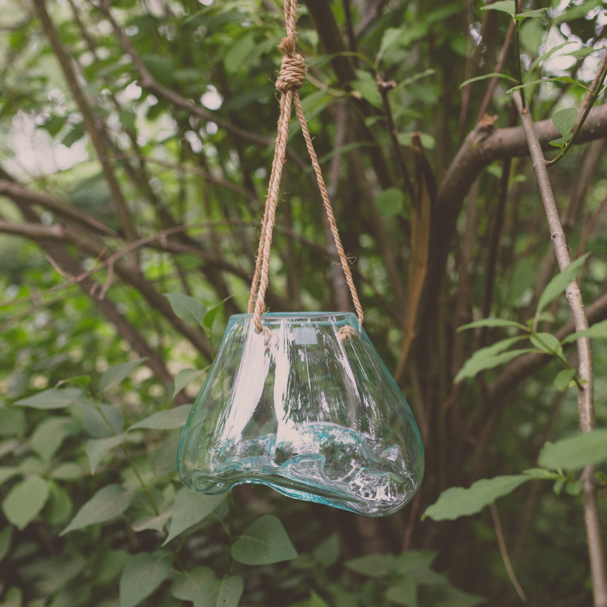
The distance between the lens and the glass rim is 51.5 centimetres.
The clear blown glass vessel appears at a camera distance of 48.8 centimetres.
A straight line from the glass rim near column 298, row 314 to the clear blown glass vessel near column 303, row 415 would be 7.8 centimetres long.
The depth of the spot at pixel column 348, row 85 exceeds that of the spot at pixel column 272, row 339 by 22.8 centimetres.
